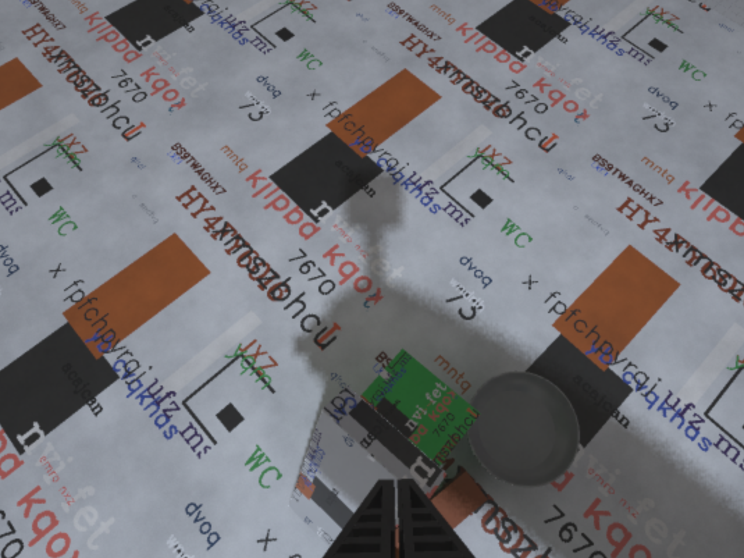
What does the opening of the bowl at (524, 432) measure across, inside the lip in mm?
83 mm
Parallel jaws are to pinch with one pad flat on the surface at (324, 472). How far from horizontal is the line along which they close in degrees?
23 deg
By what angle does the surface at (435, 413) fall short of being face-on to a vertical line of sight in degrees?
0 deg
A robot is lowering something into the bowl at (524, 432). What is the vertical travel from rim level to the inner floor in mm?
16 mm
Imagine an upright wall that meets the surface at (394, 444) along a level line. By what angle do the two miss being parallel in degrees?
67 deg
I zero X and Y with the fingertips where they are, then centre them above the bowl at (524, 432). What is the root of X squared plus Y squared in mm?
108 mm
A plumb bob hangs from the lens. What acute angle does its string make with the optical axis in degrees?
24 deg
